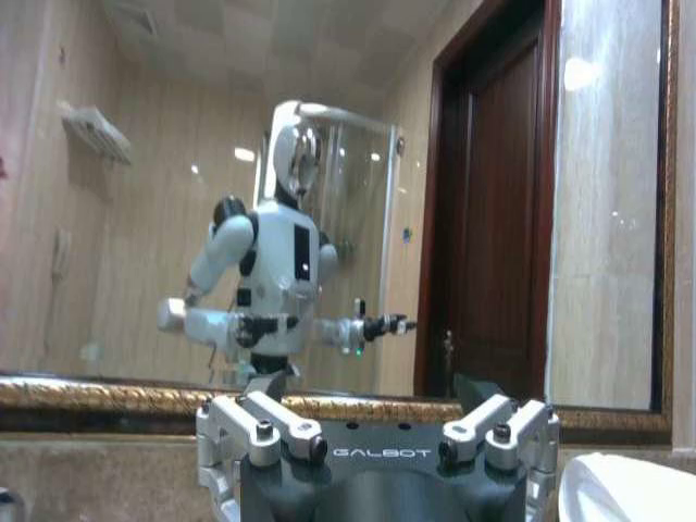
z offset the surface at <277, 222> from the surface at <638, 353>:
29.6 centimetres
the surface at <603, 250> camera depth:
90.0 centimetres
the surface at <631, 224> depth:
84.2 centimetres
